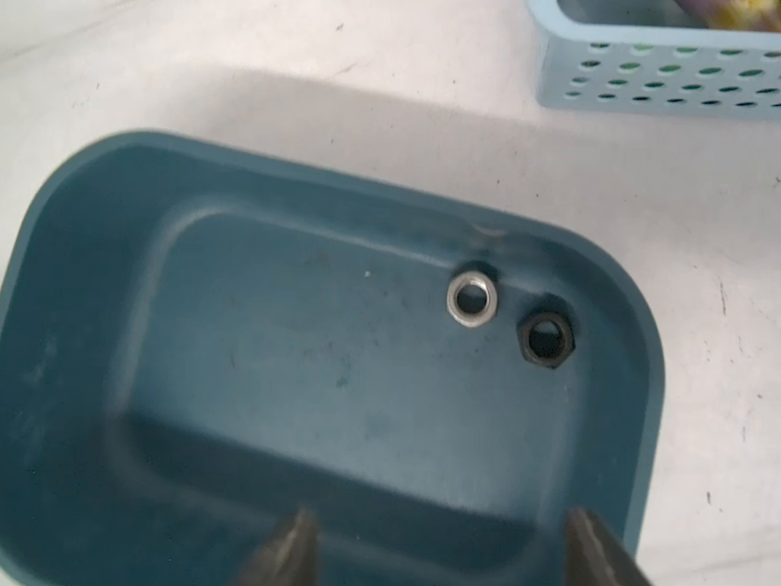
Q: For someone standing behind the camera and looking the same way, is the light blue perforated basket at (626, 51) to their left or right? Format: JSON
A: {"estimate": "right"}
Q: Sorting detections by x ascending, would the black nut at (543, 333) come after or before an object sitting exactly at the image centre? Format: JSON
A: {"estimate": "after"}
